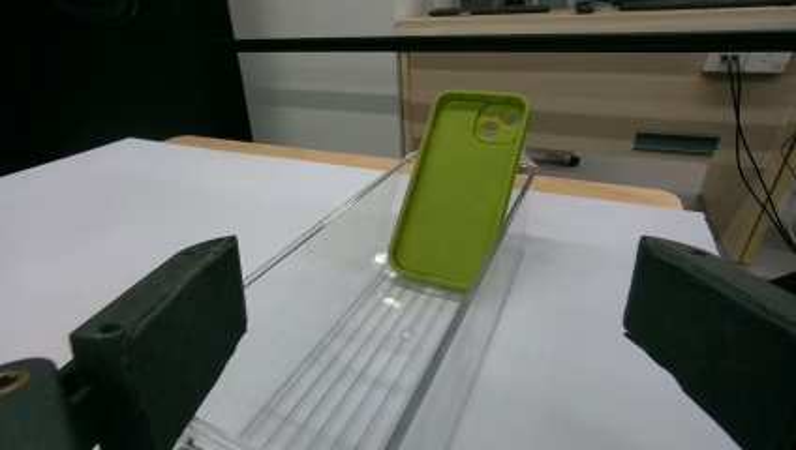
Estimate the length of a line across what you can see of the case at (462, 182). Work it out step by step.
True size ≈ 15.3 cm
Opposite edges: (431, 284), (490, 92)
Apparent size = √((490 - 431)² + (284 - 92)²) = 201 px
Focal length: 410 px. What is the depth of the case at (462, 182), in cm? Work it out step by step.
Depth = focal length × true size / apparent size = 410 × 15.3 / 201 = 31.2 cm
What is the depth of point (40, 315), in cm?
28.1
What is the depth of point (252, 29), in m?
1.645
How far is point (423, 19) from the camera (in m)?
1.401
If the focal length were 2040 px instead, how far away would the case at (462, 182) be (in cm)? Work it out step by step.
Depth = focal length × true size / apparent size = 2040 × 15.3 / 201 = 155.3 cm
